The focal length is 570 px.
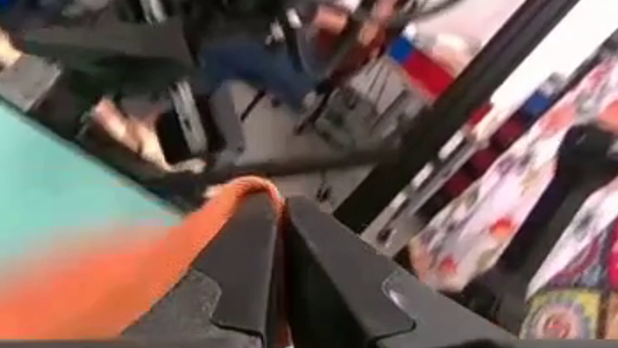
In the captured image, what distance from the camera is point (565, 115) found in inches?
103.80

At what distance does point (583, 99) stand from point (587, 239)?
0.647m

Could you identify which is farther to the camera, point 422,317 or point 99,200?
point 99,200

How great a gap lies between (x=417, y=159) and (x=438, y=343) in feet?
2.142

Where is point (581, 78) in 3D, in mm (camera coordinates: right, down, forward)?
(1187, -428, 2681)

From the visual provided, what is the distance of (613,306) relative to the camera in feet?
6.984

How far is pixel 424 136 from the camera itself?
693mm

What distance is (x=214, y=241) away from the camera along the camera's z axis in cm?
8.5

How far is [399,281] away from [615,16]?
379.5cm

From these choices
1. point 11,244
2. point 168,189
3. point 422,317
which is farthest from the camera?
point 168,189

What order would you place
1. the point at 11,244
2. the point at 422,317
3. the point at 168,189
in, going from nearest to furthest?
the point at 422,317
the point at 11,244
the point at 168,189

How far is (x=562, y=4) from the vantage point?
2.092 ft

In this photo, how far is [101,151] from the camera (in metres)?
0.672

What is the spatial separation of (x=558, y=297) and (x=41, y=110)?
6.953ft

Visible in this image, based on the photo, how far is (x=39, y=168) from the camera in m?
0.582

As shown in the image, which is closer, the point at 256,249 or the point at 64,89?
the point at 256,249

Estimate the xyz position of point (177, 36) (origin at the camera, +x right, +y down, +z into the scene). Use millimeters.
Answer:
(-69, -71, 287)

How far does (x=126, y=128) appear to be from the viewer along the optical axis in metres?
0.728

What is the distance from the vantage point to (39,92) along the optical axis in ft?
2.056

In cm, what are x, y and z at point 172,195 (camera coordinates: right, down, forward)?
(-17.3, 2.7, 70.9)

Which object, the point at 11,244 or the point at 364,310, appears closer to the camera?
the point at 364,310

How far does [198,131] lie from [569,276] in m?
2.259

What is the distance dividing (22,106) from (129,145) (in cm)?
14.3
